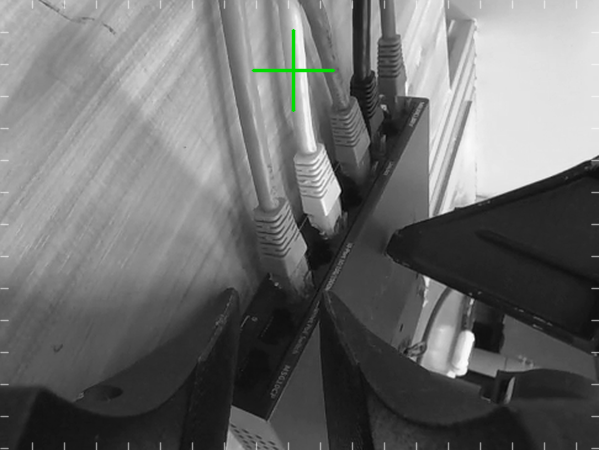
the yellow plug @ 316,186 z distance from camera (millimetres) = 158
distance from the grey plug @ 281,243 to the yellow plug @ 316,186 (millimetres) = 26
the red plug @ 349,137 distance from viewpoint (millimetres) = 173
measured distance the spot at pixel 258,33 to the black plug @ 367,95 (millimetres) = 57
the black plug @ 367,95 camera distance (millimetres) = 179
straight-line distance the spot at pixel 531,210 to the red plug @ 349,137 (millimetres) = 72
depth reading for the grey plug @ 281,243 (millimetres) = 142
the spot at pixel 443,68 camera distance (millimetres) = 347
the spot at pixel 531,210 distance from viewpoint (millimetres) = 179
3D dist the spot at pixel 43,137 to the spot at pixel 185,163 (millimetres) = 40
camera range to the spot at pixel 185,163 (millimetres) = 120
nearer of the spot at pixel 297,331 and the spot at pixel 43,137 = spot at pixel 43,137
